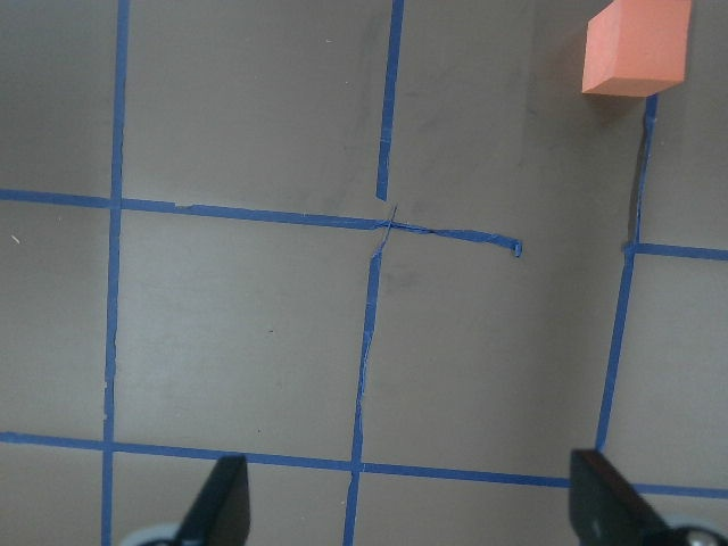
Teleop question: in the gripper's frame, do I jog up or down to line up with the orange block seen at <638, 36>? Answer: In the tool frame, the vertical direction toward the orange block seen at <638, 36> is up.
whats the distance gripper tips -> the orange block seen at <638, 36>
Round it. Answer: The orange block seen at <638, 36> sits 41 centimetres from the gripper's fingertips.
